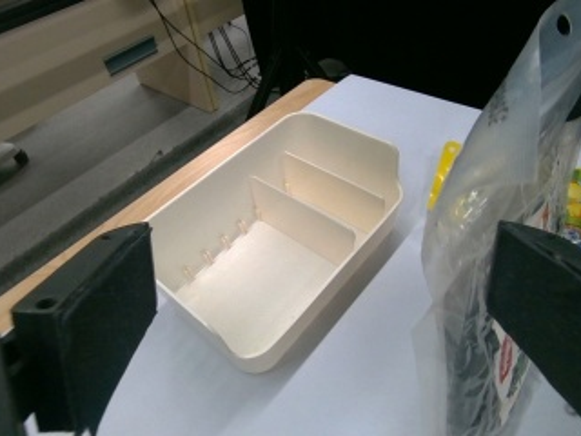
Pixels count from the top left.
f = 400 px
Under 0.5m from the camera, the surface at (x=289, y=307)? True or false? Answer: True.
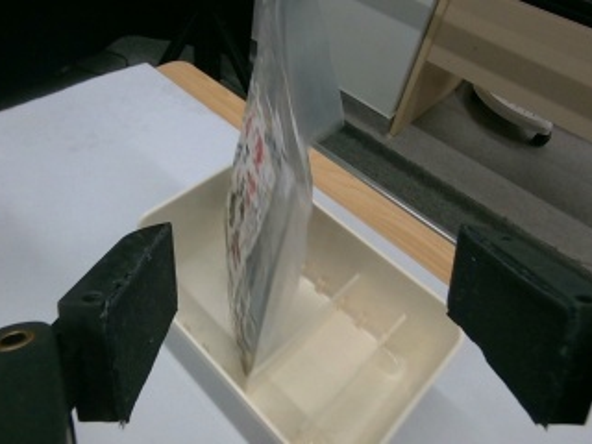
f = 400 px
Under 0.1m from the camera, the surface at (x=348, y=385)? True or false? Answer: False.
